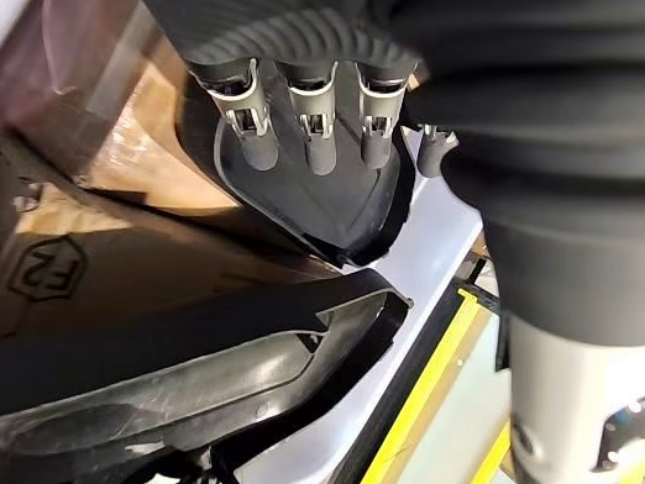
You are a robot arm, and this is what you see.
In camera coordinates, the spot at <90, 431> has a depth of 19.5 centimeters.
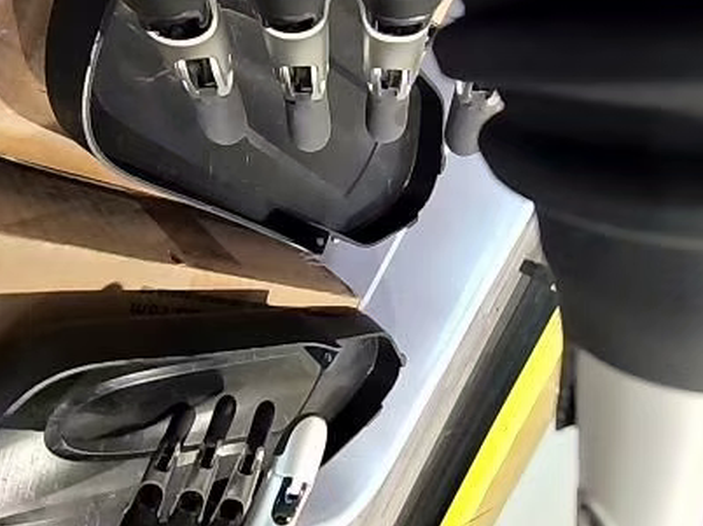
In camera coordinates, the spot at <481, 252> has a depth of 42.5 centimeters.
